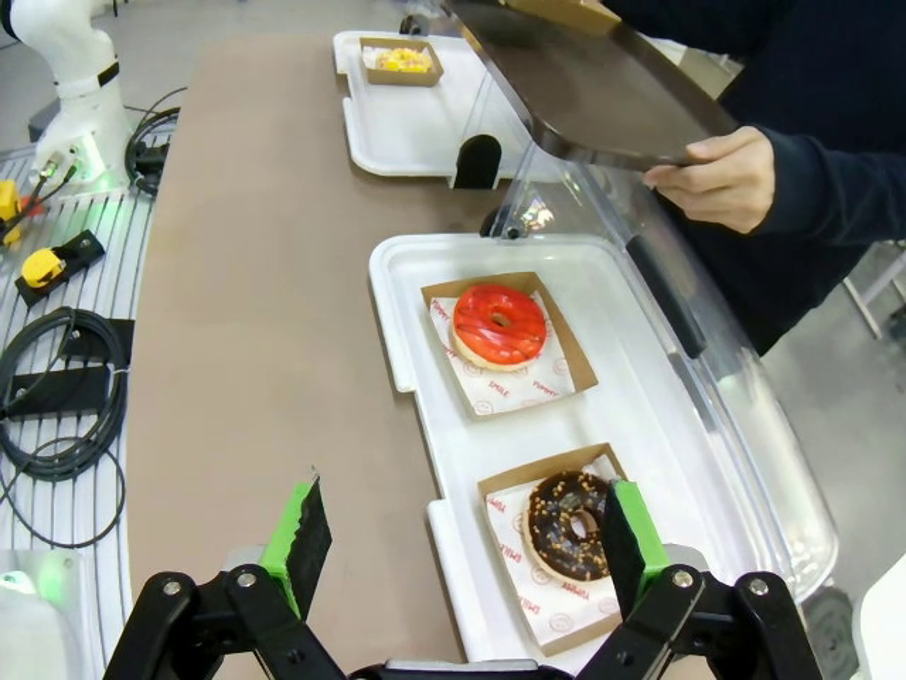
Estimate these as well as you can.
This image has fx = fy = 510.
Q1. which is nearer, the chocolate donut @ (571, 496) or the red-glazed donut @ (499, 322)
A1. the chocolate donut

Q2. How far should the jaws open to grab the red-glazed donut @ (499, 322)? Measure in centimetres. Round it.
A2. 9 centimeters

Q3. The red-glazed donut @ (499, 322) from the chocolate donut @ (571, 496), distance? Measure in centimetres. Round it.
A3. 17 centimeters

